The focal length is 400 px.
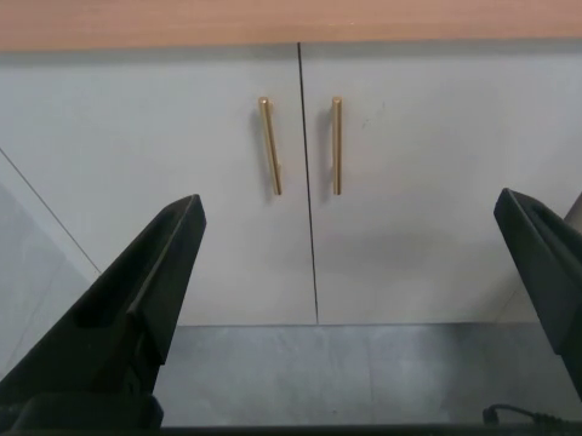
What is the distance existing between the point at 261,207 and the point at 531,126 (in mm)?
361

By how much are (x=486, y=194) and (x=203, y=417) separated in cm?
72.8

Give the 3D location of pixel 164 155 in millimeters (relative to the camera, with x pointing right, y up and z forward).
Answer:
(-156, 78, 507)

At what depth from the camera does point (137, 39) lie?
1.269ft

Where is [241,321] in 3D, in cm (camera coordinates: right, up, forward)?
(-10.3, -21.9, 84.6)

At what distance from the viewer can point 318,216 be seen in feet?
1.902

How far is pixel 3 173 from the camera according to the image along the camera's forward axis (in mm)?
552

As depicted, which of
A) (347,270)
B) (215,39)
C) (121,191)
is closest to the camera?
(215,39)

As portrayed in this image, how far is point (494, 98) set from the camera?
42.1 cm

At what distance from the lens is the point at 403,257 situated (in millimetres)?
655

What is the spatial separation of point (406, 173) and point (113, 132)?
364 mm

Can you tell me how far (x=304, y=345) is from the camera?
0.941 m

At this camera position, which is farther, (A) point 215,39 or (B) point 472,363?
(B) point 472,363

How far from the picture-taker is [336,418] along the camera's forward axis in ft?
2.739

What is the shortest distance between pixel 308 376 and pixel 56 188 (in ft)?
2.071

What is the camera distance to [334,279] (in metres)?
0.710

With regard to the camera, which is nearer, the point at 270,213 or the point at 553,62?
the point at 553,62
